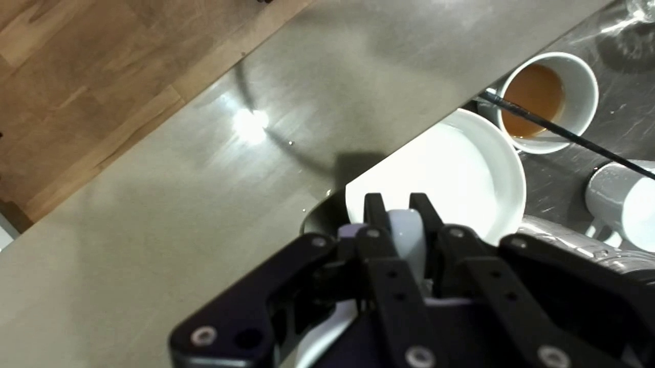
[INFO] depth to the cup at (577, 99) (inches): 14
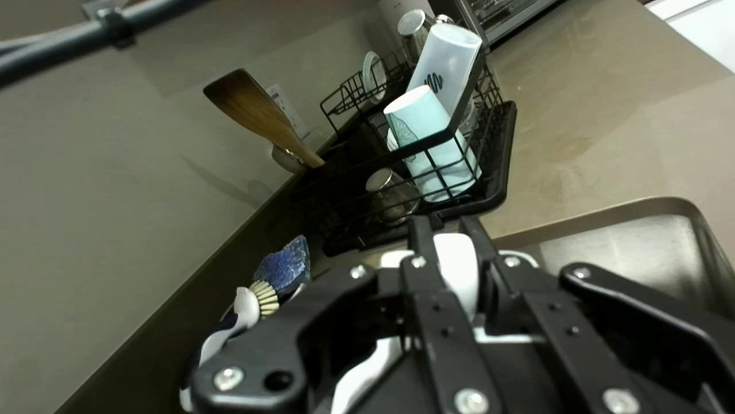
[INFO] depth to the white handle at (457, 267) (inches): 5
